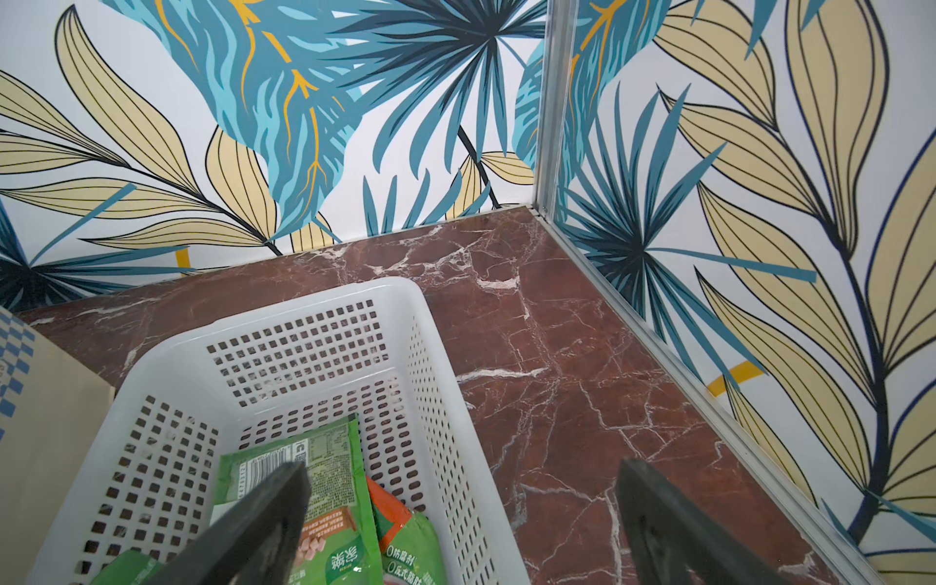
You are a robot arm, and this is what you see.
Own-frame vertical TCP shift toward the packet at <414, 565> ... down
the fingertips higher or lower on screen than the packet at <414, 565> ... higher
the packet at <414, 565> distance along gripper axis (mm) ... 74
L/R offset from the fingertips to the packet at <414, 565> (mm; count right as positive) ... -36
